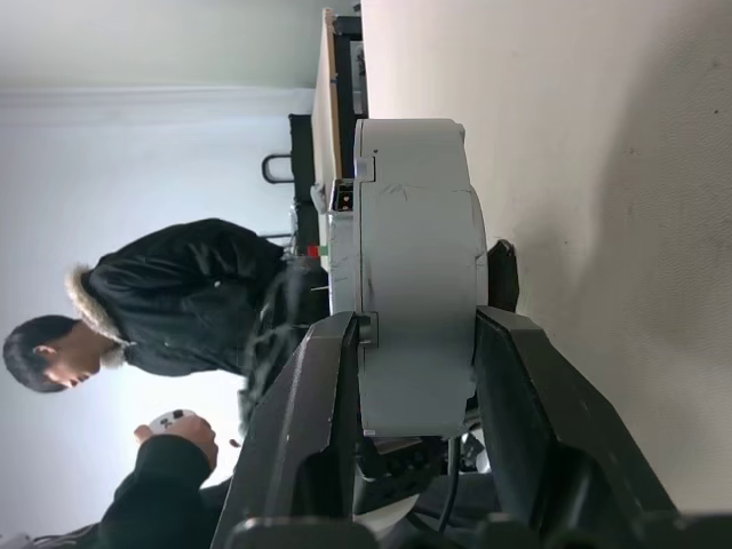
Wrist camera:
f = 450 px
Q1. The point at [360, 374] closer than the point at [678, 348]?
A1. yes

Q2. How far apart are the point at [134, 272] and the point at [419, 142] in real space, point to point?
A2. 106.3 cm

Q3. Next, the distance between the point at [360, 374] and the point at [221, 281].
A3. 96.8 cm

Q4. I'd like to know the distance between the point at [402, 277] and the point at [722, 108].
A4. 9.8 cm

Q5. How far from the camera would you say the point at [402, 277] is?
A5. 9.4 cm

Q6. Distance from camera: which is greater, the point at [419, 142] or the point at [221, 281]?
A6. the point at [221, 281]

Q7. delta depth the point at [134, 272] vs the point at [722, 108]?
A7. 91.8 cm

